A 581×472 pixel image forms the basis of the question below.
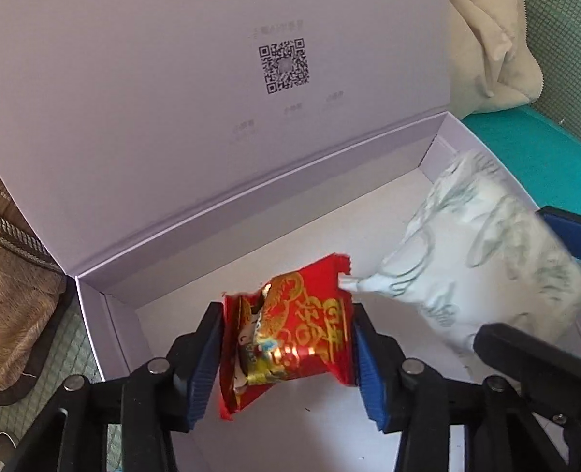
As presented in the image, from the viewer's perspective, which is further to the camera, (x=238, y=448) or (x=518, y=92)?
(x=518, y=92)

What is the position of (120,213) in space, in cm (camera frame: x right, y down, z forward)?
(-6.3, -0.8, 9.7)

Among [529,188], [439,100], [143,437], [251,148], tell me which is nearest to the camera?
[143,437]

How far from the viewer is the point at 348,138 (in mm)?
132

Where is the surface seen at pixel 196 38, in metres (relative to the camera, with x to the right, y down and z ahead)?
(-0.030, -0.063, 0.077)

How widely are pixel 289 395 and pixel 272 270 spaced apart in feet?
0.223

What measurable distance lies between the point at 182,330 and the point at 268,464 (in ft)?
0.276

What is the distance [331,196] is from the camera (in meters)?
0.163

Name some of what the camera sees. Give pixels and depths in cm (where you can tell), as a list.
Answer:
- open lilac box (297, 451): 11.9 cm
- white packet (480, 258)

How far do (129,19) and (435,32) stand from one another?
5.76 inches

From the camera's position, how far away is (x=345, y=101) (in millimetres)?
119

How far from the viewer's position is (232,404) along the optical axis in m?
0.098

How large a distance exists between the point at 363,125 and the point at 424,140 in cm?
6.4

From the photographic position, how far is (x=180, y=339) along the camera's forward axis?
88 mm

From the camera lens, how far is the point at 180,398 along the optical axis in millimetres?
67

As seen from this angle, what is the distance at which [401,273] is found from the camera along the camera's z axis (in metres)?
0.087

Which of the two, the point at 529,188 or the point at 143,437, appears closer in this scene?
the point at 143,437

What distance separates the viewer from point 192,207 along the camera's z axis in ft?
0.366
